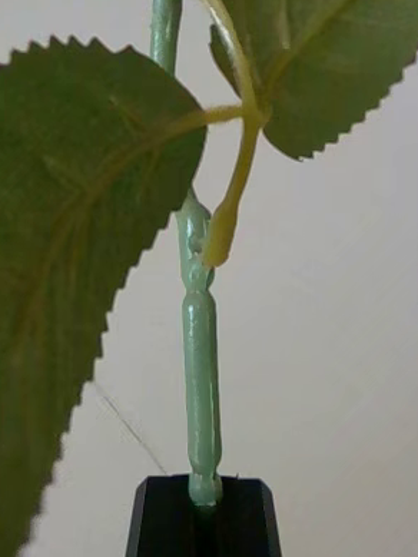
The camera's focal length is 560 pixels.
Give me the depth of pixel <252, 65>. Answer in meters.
Somewhere near 0.083 m.
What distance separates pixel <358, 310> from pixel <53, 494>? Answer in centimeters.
That's roughly 23.6 cm.
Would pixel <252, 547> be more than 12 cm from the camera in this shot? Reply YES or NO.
NO
